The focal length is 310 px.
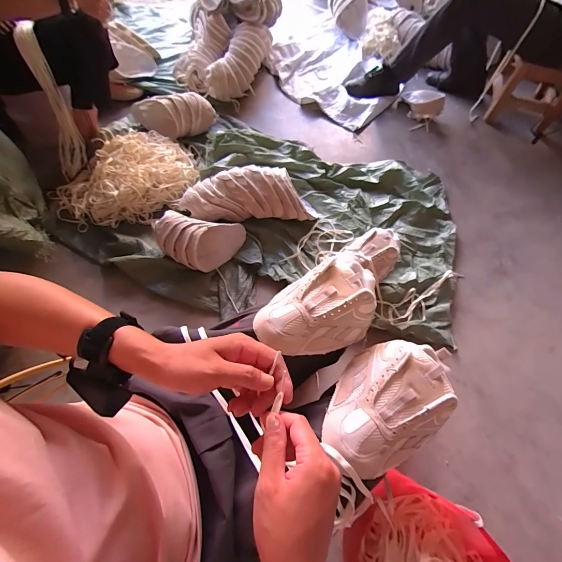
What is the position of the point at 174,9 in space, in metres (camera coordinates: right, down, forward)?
(-0.556, -1.420, 1.619)

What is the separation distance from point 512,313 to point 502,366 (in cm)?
21.1

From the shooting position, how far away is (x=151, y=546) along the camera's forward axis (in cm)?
31.9

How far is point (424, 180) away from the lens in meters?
1.269

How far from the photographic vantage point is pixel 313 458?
0.870 ft

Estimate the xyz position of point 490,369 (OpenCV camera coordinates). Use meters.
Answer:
(0.678, 0.287, 1.002)

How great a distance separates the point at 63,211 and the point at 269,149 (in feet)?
2.499

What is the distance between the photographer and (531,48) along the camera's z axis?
118.9 centimetres

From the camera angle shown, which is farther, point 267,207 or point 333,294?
point 267,207

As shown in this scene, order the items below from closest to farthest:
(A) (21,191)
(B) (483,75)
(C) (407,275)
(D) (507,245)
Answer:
(A) (21,191) < (C) (407,275) < (D) (507,245) < (B) (483,75)

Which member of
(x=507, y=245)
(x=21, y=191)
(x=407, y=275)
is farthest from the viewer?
(x=507, y=245)

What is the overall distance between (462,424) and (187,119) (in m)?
1.408

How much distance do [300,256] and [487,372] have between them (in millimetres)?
712

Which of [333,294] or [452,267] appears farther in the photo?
[452,267]

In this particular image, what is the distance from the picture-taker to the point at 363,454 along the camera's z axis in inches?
15.75

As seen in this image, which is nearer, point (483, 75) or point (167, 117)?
point (167, 117)

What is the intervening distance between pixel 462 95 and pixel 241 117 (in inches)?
44.39

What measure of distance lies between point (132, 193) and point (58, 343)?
808 millimetres

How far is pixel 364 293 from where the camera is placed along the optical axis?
48.9 centimetres

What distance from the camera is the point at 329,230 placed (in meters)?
1.125

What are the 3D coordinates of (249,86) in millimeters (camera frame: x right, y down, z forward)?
(-140, -873, 1386)

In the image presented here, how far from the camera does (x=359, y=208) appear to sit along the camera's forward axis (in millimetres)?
1175

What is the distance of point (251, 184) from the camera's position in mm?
1038
